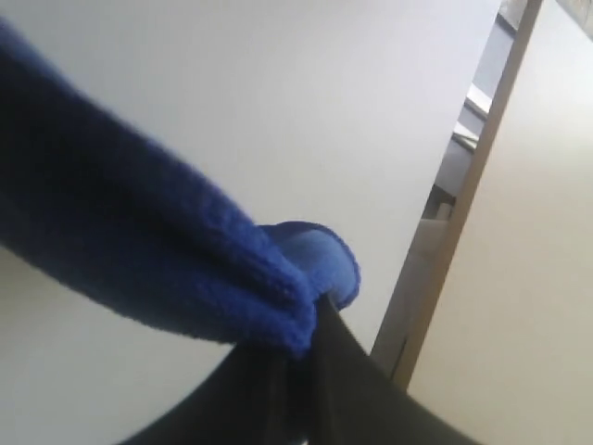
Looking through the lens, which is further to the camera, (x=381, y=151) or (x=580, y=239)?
(x=580, y=239)

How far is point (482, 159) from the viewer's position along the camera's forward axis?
0.578 metres

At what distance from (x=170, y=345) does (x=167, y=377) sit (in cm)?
2.5

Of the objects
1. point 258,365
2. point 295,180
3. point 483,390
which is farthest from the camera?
point 483,390

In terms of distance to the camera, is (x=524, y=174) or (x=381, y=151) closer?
(x=381, y=151)

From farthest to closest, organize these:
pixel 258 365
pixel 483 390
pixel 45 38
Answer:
pixel 483 390
pixel 45 38
pixel 258 365

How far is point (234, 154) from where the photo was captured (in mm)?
386

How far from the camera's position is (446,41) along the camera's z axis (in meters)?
0.504

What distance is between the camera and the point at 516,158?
23.58 inches

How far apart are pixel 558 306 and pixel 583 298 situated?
6.0 cm

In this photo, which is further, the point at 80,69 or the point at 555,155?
the point at 555,155

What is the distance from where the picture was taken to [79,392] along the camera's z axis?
0.329 meters

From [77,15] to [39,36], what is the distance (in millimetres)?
31

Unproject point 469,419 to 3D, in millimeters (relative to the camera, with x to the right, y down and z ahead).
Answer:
(214, 266, 568)

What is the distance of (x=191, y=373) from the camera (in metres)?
0.368

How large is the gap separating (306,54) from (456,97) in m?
0.194

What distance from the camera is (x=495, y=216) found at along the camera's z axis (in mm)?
580

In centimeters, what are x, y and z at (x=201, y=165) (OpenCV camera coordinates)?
(-7.6, -3.1, 37.2)

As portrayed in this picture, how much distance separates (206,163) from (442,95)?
280 millimetres

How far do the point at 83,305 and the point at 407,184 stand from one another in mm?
320

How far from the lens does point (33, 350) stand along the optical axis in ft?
1.036

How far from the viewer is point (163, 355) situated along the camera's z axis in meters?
0.357

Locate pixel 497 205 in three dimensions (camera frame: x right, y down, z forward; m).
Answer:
(0.255, 0.002, 0.582)
